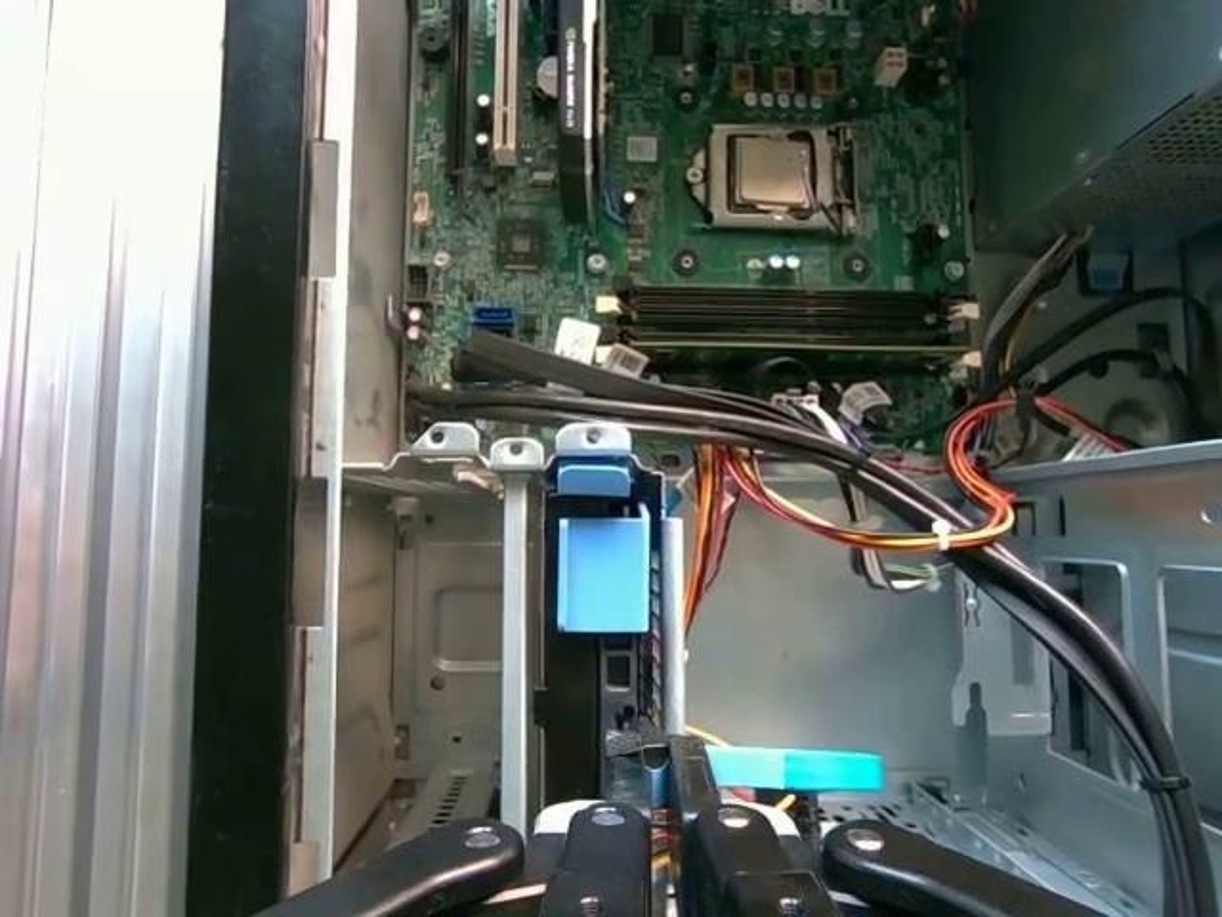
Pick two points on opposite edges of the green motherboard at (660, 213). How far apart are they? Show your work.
Actual size ≈ 24.5 cm
Endpoints: (407, 213), (965, 213)
Apparent size = 965 − 407 = 558 px
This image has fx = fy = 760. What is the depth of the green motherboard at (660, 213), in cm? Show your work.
Distance = focal length × actual size / apparent size = 760 × 24.5 / 558 = 33.4 cm
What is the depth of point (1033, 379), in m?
0.32
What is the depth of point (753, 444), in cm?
25.7
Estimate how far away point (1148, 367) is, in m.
0.34
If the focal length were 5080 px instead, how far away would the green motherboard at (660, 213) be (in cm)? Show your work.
Distance = focal length × actual size / apparent size = 5080 × 24.5 / 558 = 223.0 cm
